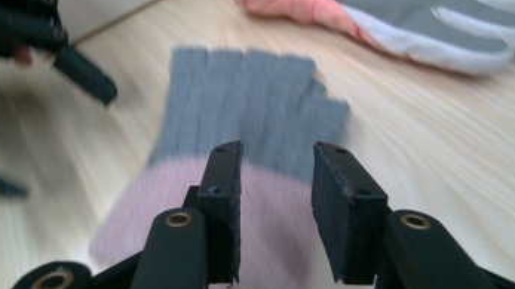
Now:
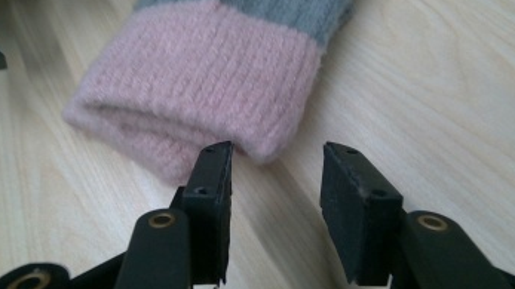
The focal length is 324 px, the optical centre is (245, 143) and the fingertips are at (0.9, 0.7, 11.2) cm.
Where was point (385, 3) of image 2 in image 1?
[362, 141]
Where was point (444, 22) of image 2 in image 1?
[408, 158]
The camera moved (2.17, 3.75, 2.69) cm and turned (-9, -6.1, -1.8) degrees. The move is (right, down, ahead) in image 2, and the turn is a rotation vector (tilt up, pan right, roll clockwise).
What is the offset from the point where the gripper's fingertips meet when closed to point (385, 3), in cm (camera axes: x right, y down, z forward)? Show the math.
In image 1: (362, 141)
Lens distortion: small
Corrected for the turn = (362, 141) rotated by (9, 6.1, 1.8) degrees = (405, 93)
Disparity in y = 93 − 3 = 90 px
Pixels from centre = 93 − 143 = -50 px
Depth = (focal length × move down − pixels from centre × move ahead) ÷ disparity = (324 × 3.75 − (-50) × 2.69) ÷ 90 = (1215 − (-134.5)) ÷ 90 = 1349.5 ÷ 90 = 15.0 cm
Right of the camera = (x − centre x) × depth ÷ focal length = (385 − 245) × 15.0 ÷ 324 = 6.5 cm
Down from the camera = (y − centre y) × depth ÷ focal length = (3 − 143) × 15.0 ÷ 324 = -6.5 cm
From the fingertips = (right, down, depth) − fingertips = (6.5, -6.5, 15.0) − (0.9, 0.7, 11.2) = (5.6, -7.2, 3.8) cm
Between the fingers? no
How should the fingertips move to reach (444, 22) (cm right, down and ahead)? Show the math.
In image 1: (408, 158)
Lens distortion: small
Corrected for the turn = (408, 158) rotated by (9, 6.1, 1.8) degrees = (455, 112)
Disparity in y = 112 − 22 = 90 px
Pixels from centre = 112 − 143 = -31 px
Depth = (focal length × move down − pixels from centre × move ahead) ÷ disparity = (324 × 3.75 − (-31) × 2.69) ÷ 90 = (1215 − (-83.39)) ÷ 90 = 1298.39 ÷ 90 = 14.4 cm
Right of the camera = (x − centre x) × depth ÷ focal length = (444 − 245) × 14.4 ÷ 324 = 8.8 cm
Down from the camera = (y − centre y) × depth ÷ focal length = (22 − 143) × 14.4 ÷ 324 = -5.4 cm
From the fingertips = (right, down, depth) − fingertips = (8.8, -5.4, 14.4) − (0.9, 0.7, 11.2) = (7.9, -6.1, 3.2) cm
Between the fingers? no
